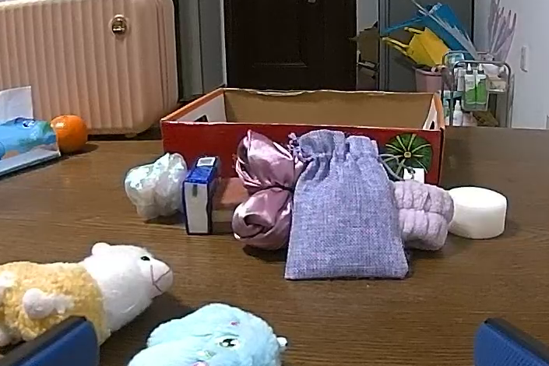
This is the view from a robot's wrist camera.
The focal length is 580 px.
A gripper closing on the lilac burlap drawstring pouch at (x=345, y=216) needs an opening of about 3 inches.
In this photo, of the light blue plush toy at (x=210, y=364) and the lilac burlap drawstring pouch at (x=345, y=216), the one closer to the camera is the light blue plush toy.
